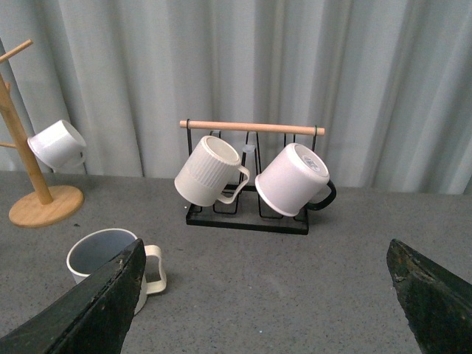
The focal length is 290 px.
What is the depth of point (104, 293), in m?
0.07
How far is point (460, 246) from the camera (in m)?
0.51
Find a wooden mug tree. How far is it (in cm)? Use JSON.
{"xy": [45, 206], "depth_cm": 58.5}
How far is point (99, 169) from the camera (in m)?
0.71
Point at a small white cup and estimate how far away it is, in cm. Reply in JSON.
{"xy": [297, 173], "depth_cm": 43.8}
